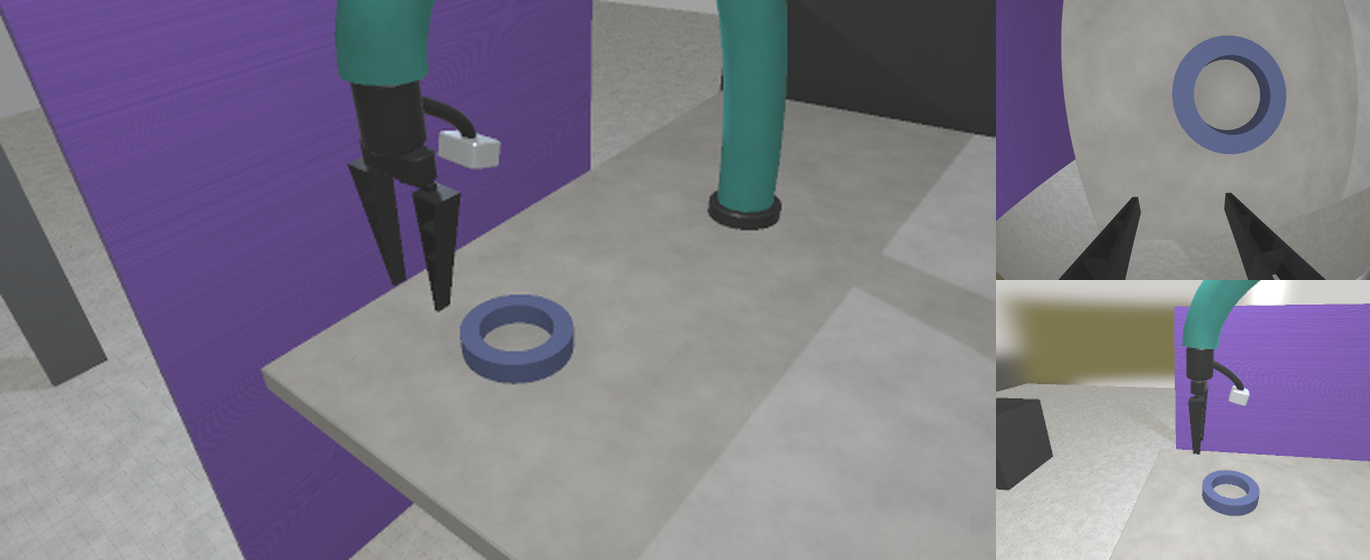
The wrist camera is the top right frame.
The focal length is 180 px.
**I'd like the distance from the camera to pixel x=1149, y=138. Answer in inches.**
approximately 7.6 inches

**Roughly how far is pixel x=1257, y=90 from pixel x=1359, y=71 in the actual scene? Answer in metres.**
approximately 0.203 metres

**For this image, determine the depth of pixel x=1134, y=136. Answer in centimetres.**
approximately 19.1 centimetres

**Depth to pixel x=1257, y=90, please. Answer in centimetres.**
approximately 18.2 centimetres

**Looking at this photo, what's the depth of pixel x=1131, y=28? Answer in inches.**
approximately 6.4 inches

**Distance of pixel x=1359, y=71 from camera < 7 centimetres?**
no

